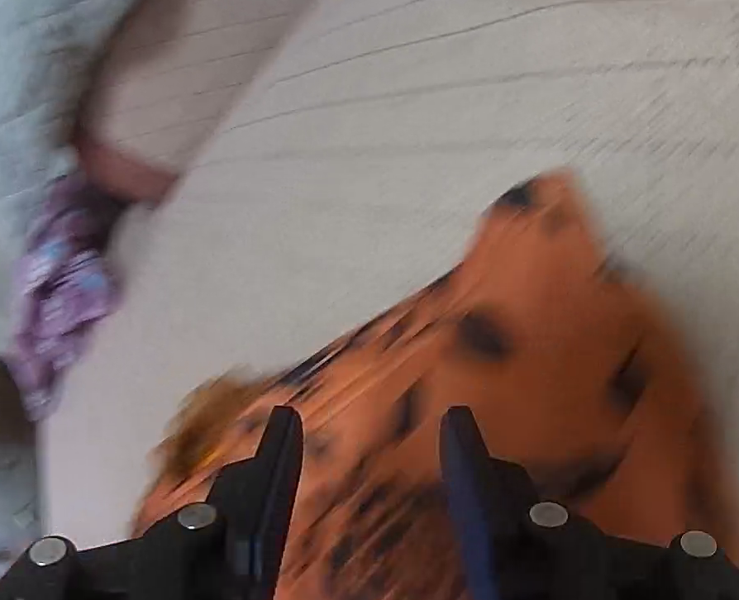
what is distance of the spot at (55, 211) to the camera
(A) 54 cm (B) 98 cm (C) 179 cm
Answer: (A)
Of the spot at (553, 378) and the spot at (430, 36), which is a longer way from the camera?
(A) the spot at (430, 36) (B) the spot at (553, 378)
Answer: (A)
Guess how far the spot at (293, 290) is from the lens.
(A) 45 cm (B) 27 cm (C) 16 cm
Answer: (B)
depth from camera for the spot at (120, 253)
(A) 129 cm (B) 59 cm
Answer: (B)
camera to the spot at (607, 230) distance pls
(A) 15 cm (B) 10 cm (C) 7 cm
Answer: (A)
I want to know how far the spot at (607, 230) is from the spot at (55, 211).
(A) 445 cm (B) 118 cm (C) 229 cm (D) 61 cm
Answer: (D)
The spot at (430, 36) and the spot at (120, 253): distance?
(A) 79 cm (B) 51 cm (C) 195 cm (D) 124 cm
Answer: (B)
